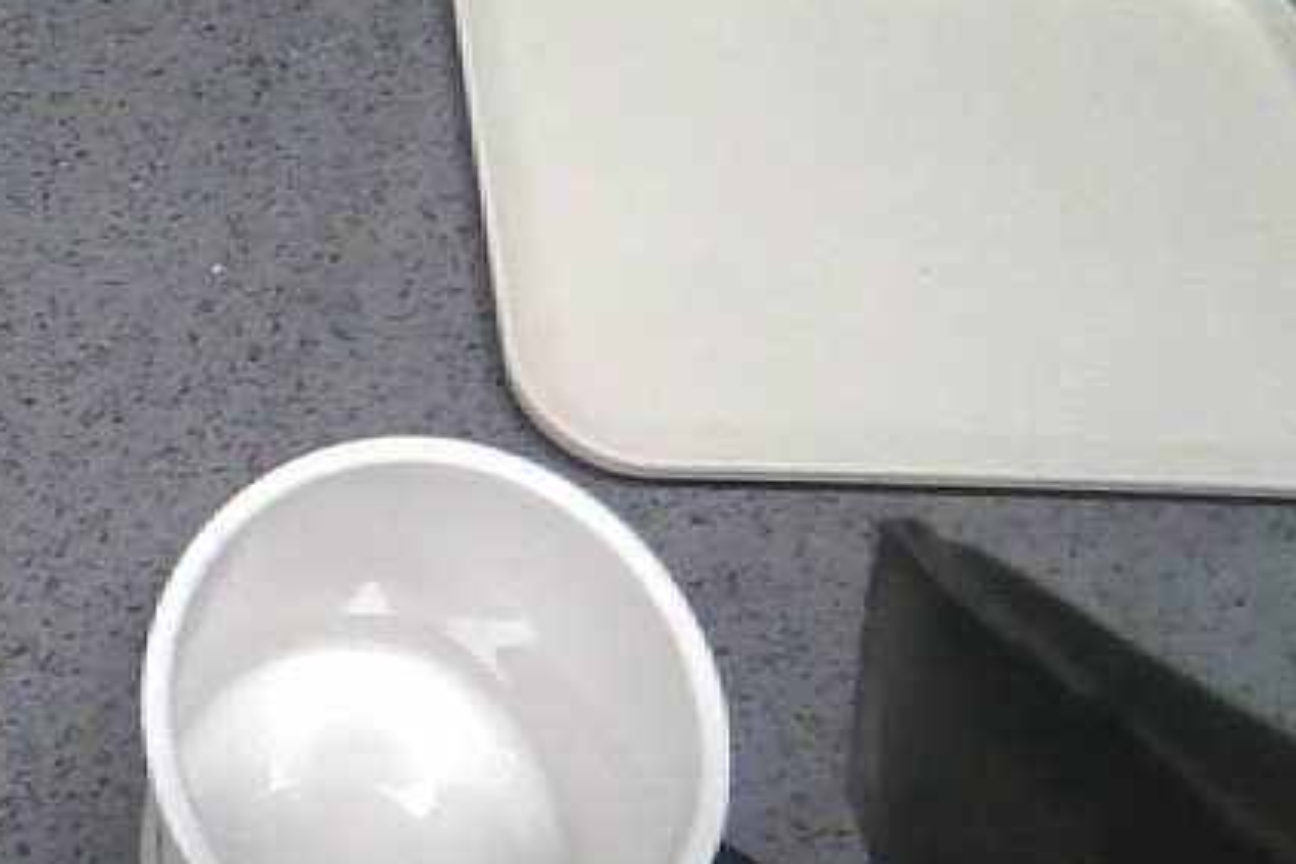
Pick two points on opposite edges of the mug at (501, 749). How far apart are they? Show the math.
Actual span ~ 9.3 cm
Opposite edges: (150, 776), (725, 733)
Apparent span = sqrt((725 - 150)**2 + (776 - 733)**2) = 577 px
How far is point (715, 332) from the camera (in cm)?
40.4
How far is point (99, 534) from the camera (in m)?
0.337
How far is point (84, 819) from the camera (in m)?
0.303
